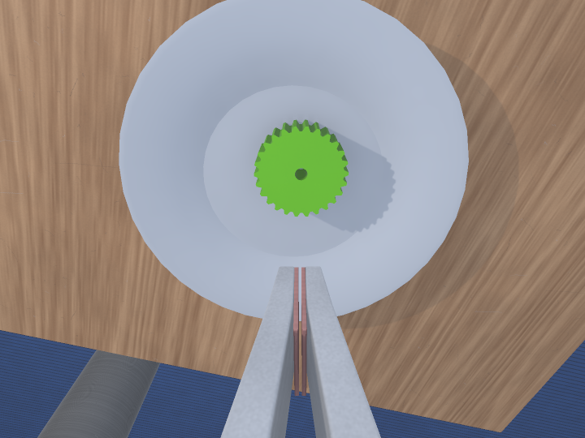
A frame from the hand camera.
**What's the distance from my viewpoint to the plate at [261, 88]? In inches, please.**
About 6.5 inches.

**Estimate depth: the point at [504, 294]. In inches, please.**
About 8.8 inches.

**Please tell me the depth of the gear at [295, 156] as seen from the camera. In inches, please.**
About 6.4 inches.

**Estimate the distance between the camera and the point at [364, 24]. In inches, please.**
About 5.6 inches.

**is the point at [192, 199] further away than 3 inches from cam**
Yes.

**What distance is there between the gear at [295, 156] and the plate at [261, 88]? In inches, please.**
About 1.5 inches.

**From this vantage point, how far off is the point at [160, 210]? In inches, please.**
About 7.3 inches.

